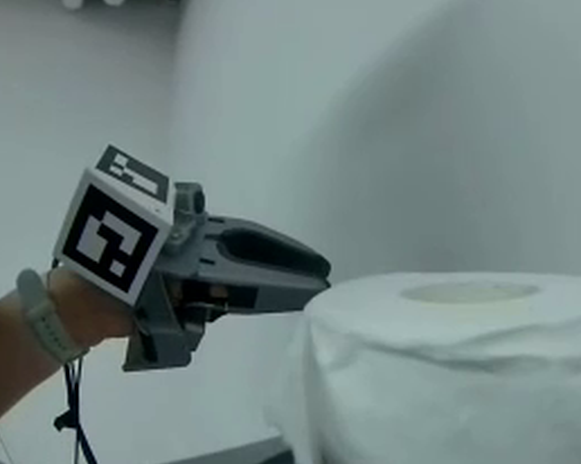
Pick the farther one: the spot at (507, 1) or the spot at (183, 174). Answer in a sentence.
Between the spot at (507, 1) and the spot at (183, 174), the object deeper in the scene is the spot at (183, 174).

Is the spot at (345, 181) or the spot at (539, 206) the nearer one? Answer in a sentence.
Looking at the spot at (345, 181) and the spot at (539, 206), what sits nearer the lens is the spot at (539, 206).

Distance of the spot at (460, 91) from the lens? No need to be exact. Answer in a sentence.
Measured from the camera, the spot at (460, 91) is 10 inches away.

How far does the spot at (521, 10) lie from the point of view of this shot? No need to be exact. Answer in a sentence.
From the viewpoint of this photo, the spot at (521, 10) is 8 inches away.

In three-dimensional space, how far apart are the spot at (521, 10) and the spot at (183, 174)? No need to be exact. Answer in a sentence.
The actual distance between the spot at (521, 10) and the spot at (183, 174) is close to 42 inches.

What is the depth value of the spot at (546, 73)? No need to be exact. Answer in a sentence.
Looking through the camera, the spot at (546, 73) is about 7 inches away.

